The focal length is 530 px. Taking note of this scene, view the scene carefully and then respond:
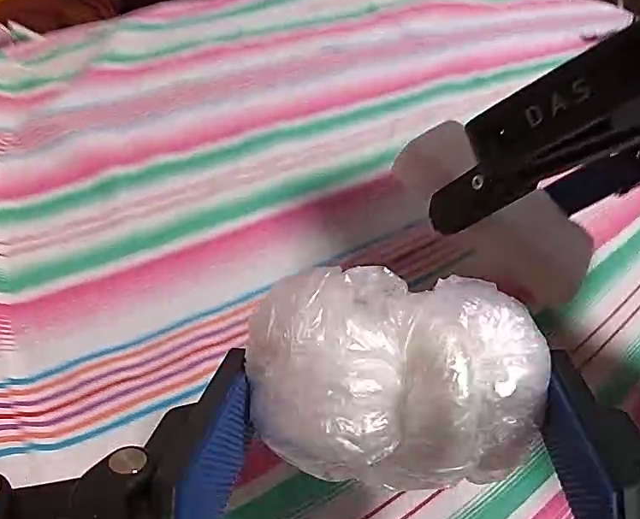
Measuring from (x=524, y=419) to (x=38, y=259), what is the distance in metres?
0.211

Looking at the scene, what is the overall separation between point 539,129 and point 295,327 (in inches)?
3.12

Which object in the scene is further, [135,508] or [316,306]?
[316,306]

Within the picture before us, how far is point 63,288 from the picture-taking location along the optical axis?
0.211 meters

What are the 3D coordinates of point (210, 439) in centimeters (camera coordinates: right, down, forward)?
(-2.0, 3.2, 9.0)

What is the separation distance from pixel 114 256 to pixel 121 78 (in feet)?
0.533

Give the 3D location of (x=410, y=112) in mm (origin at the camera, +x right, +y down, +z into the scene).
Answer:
(58, -96, 329)

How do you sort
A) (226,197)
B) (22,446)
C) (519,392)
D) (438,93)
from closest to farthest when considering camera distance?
(519,392) < (22,446) < (226,197) < (438,93)

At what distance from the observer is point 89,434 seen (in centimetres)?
17.0

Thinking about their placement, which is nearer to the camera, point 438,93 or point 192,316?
point 192,316

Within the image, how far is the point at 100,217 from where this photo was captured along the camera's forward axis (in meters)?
0.241

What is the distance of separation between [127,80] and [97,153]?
0.081m

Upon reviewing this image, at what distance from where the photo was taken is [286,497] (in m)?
0.162

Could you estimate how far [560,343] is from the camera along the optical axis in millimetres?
214

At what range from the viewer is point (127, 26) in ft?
1.225

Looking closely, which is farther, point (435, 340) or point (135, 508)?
point (435, 340)

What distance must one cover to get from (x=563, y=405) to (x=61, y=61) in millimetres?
382

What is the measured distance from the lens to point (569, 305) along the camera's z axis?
22.9cm

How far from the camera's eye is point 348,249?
0.243m

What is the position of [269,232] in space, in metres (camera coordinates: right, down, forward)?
(-0.024, -0.012, 0.246)

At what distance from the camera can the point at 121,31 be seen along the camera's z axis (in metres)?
0.368

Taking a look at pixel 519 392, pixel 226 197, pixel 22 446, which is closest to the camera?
pixel 519 392

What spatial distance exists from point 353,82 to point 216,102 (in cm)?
9.7
